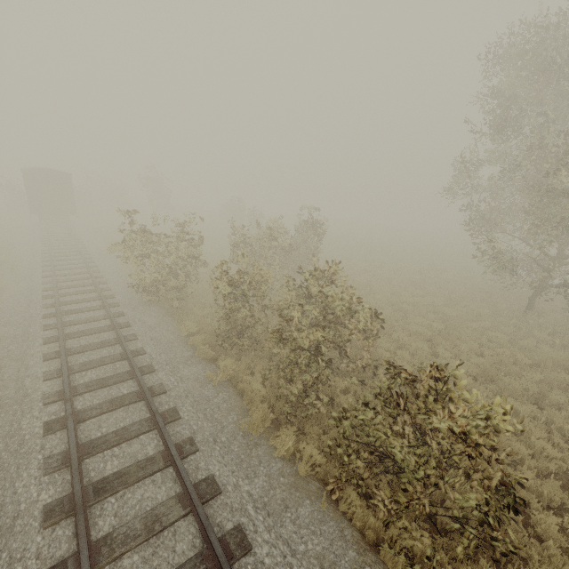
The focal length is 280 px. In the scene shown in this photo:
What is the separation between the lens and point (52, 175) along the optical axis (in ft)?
82.6

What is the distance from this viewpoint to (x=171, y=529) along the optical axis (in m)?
4.55

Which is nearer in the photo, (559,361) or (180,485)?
(180,485)

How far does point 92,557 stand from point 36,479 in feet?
6.68

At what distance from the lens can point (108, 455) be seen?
222 inches

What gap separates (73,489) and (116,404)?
2067 millimetres

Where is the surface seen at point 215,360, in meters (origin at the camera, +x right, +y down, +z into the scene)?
(-2.41, 2.66, 9.95)

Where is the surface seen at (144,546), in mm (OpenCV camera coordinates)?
(-2124, 3972, 4316)

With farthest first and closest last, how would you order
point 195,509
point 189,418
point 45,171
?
point 45,171 > point 189,418 > point 195,509

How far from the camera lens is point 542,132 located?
11.5 m

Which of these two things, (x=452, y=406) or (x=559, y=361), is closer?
(x=452, y=406)

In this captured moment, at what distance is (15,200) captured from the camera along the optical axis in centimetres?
3192

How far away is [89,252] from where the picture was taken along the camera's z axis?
19375mm

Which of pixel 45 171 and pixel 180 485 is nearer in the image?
pixel 180 485

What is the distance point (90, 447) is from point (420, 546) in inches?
239

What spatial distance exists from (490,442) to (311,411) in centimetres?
364

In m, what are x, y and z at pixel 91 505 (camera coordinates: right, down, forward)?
(-3.24, 3.70, 4.76)

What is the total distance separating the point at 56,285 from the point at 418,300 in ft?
59.9

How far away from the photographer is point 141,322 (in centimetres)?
1099

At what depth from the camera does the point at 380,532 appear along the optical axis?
16.9 feet

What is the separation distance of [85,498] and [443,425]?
586cm

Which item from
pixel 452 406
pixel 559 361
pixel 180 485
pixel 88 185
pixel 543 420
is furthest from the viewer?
pixel 88 185
